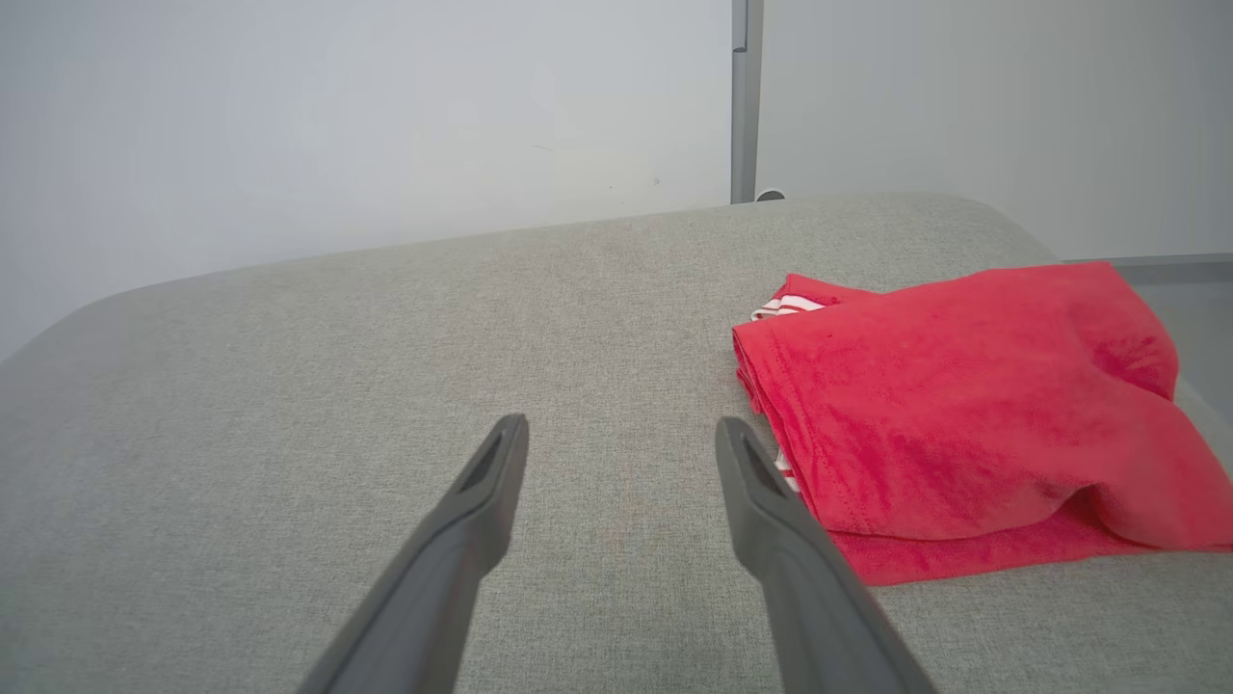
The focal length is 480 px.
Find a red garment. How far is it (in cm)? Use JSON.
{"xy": [990, 441], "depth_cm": 19.4}
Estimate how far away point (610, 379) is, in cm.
29.9
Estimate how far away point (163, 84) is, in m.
0.577
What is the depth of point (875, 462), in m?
0.211
